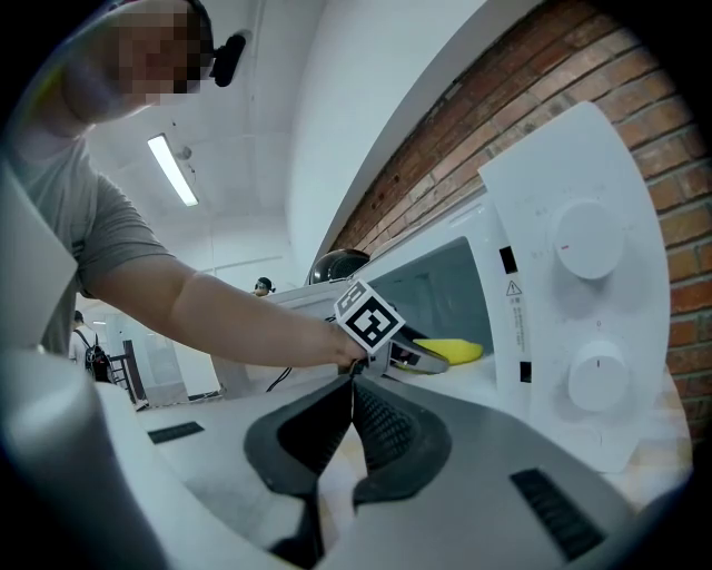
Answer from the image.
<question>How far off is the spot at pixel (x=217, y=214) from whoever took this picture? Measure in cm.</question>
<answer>Its depth is about 243.3 centimetres.</answer>
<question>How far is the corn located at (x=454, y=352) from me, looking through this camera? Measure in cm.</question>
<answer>I'd estimate 24.2 centimetres.</answer>
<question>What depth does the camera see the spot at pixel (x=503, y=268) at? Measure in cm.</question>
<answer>11.6 centimetres, roughly.</answer>
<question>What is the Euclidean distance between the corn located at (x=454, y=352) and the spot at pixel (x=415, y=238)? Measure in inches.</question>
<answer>My estimate is 7.6 inches.</answer>
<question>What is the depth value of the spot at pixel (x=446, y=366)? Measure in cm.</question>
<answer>It's roughly 23.6 centimetres from the lens.</answer>
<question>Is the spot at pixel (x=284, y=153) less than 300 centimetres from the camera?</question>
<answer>Yes.</answer>
